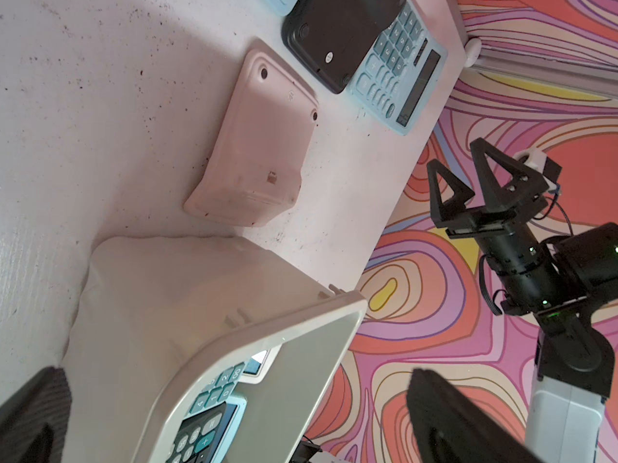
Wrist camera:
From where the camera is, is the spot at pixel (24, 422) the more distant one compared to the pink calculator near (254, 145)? No.
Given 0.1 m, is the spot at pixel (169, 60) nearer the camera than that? No.
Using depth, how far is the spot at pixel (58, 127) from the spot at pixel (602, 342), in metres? About 0.555 m.
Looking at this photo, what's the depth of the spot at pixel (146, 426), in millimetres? About 139 mm.
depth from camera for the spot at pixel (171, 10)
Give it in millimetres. About 189 mm.
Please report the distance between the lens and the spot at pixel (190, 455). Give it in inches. About 12.0 in.
